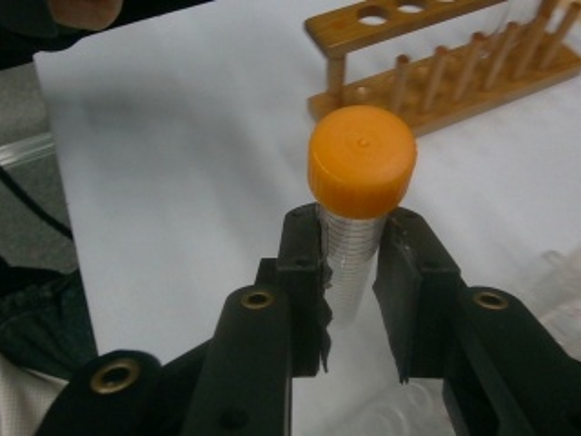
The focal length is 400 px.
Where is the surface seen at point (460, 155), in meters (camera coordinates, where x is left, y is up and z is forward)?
(-0.133, 0.049, 0.302)

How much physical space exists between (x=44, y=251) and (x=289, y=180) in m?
1.005

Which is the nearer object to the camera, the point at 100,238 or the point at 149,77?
the point at 100,238

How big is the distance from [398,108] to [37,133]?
53.09 inches

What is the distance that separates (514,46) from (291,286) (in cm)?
35.8

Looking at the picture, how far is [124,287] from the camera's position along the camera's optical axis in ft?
0.862

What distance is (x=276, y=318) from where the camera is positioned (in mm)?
65

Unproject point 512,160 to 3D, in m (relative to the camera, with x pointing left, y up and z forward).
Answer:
(-0.173, 0.044, 0.296)

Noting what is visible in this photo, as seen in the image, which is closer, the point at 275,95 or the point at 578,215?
the point at 578,215

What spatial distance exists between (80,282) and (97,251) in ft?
0.282

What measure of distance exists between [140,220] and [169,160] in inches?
2.22

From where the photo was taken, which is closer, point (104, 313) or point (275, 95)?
point (104, 313)

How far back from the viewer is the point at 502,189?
0.283m

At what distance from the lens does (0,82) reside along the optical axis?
143.4 centimetres

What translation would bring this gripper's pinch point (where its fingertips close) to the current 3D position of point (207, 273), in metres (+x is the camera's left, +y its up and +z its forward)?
(0.069, -0.030, 0.152)

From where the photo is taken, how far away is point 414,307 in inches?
2.88

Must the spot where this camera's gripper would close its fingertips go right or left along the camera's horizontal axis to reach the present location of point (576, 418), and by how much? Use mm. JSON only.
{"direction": "right", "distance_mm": 19}

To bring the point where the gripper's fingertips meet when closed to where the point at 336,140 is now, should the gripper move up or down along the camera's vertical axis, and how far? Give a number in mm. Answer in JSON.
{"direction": "up", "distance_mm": 18}

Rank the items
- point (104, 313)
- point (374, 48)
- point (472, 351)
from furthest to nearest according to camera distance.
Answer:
point (374, 48) > point (104, 313) > point (472, 351)

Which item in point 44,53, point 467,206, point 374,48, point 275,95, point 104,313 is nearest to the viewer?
point 104,313

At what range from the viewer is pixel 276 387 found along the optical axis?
5.1 cm

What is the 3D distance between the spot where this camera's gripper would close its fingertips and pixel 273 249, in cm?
16.0

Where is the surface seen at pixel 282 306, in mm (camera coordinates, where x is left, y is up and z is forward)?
(1, -15, 68)

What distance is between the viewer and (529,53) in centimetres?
29.8

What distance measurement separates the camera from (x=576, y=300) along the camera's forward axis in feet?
0.509

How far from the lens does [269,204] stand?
0.289 meters

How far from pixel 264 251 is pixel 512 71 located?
0.252 meters
